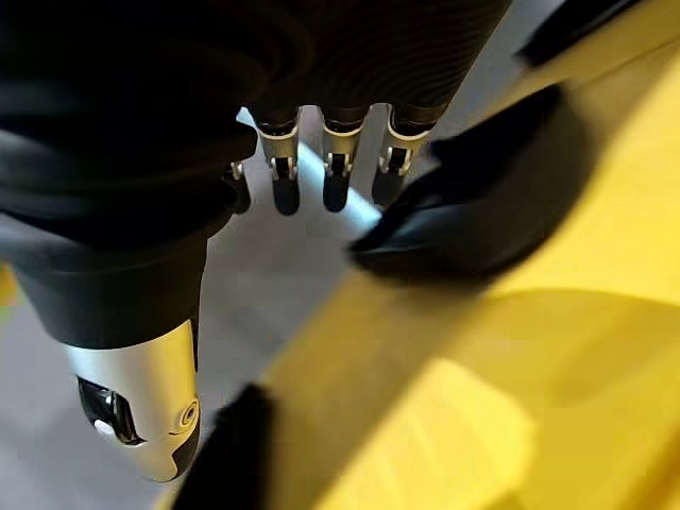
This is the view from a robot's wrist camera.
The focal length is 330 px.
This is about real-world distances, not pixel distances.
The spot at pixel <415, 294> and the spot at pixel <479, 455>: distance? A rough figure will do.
~3in
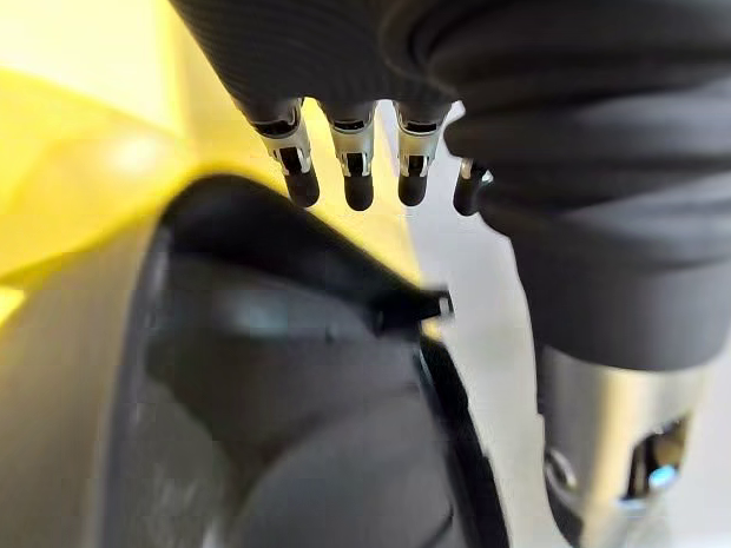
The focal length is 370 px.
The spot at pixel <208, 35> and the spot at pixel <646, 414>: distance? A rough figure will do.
~4in
